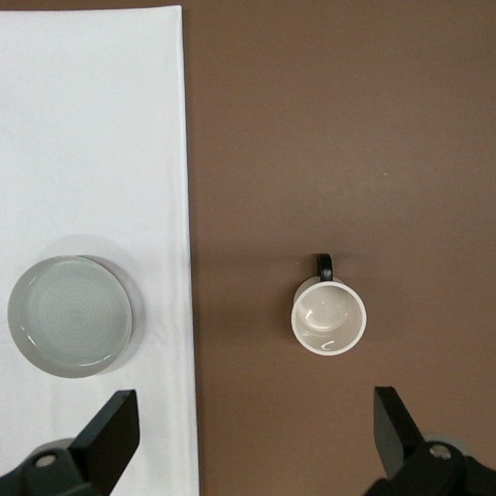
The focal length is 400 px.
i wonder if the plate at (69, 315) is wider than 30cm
No.

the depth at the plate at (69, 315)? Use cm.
About 59.2cm.

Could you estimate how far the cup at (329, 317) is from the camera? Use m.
About 0.570m.

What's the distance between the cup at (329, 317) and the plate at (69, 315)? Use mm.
About 384mm.

